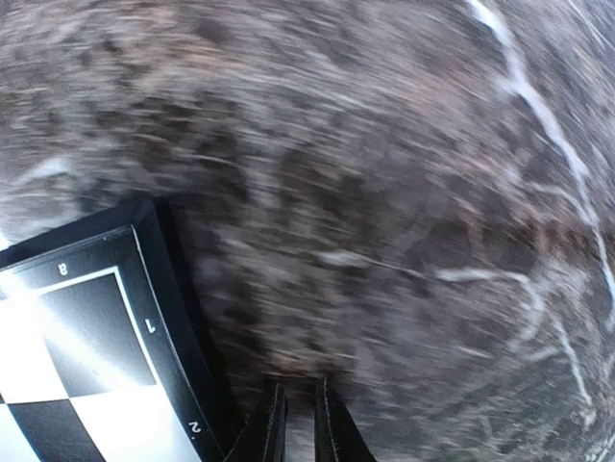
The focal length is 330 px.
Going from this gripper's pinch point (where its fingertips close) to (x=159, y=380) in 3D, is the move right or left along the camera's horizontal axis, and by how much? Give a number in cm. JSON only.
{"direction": "left", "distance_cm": 3.8}

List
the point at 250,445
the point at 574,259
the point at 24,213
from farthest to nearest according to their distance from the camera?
the point at 574,259
the point at 24,213
the point at 250,445

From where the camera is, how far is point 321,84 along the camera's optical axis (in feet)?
0.298

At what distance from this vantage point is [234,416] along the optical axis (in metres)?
0.091

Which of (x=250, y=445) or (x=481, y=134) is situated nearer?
(x=250, y=445)

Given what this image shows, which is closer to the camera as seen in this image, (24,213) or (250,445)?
(250,445)

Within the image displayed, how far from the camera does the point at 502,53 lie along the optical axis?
0.096 m

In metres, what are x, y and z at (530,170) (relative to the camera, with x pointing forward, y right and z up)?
(0.100, 0.086, 0.023)

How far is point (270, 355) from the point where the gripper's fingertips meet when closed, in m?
0.017

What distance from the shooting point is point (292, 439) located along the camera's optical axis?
0.065 metres

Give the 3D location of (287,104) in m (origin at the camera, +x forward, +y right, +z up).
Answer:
(0.090, -0.003, 0.037)

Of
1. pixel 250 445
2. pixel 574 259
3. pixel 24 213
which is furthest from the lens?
pixel 574 259

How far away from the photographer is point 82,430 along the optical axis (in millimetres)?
76

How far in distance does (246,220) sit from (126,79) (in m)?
0.059

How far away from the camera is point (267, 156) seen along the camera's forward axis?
9.1cm

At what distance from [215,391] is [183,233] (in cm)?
4.6

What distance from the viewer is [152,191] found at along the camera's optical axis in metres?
0.088

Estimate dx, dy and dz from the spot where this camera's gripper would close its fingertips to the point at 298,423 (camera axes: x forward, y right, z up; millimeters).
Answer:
(-14, 0, 0)

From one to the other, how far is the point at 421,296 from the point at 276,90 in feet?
0.252

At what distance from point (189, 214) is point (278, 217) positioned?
0.082ft

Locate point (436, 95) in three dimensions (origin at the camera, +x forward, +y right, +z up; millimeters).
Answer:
(95, 45, 44)

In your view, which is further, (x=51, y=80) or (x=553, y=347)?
(x=553, y=347)

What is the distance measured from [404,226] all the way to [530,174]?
2.29 inches

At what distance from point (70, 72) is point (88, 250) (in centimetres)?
6.1

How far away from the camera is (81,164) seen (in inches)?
3.34

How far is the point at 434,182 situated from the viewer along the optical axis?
0.316 ft

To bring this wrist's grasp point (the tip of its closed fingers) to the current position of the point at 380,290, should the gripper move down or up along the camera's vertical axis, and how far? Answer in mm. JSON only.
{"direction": "up", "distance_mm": 34}
